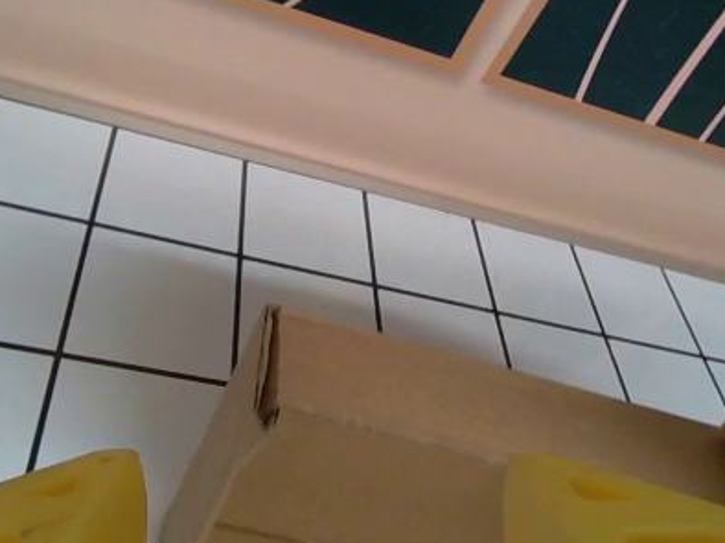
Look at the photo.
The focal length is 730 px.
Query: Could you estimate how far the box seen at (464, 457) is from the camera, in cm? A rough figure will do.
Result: 26 centimetres.
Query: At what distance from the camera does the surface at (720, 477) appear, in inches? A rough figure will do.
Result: 12 inches.
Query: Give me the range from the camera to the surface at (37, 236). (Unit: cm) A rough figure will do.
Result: The camera is 43 centimetres from the surface at (37, 236).
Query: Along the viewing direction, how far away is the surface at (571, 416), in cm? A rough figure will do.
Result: The depth is 30 centimetres.
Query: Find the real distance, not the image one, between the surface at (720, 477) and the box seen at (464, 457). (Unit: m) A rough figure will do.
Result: They're about 0.12 metres apart.
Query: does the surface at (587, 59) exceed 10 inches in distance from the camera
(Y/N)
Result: Y
